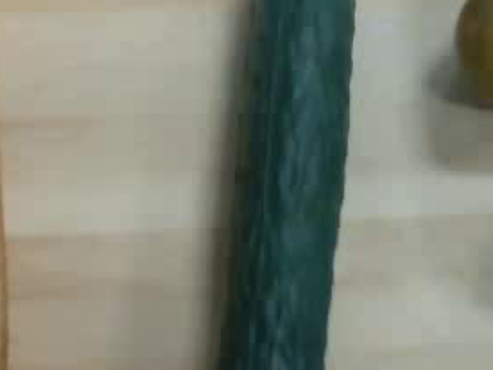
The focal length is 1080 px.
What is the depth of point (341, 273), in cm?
38.4
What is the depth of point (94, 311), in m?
0.379
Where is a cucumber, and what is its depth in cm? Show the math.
Pixel: (294, 128)
Edges: (232, 235), (336, 245)
Size in the image = sqrt((336 - 232)**2 + (245 - 235)**2) = 104 px
Physical size ~ 3.5 cm
Depth = focal length * physical size / size in the image = 1080 * 3.5 / 104 = 36.3 cm
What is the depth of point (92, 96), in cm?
41.2
